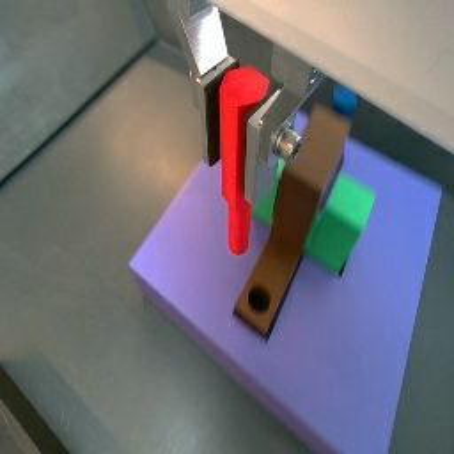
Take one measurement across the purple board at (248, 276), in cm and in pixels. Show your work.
Actual span ≈ 24.5 cm
Edge pixels: (137, 254), (415, 311)
Span in pixels = √((415 - 137)² + (311 - 254)²) = 284 px
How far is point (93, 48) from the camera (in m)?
0.425
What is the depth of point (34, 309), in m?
0.288
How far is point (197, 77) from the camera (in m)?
0.123
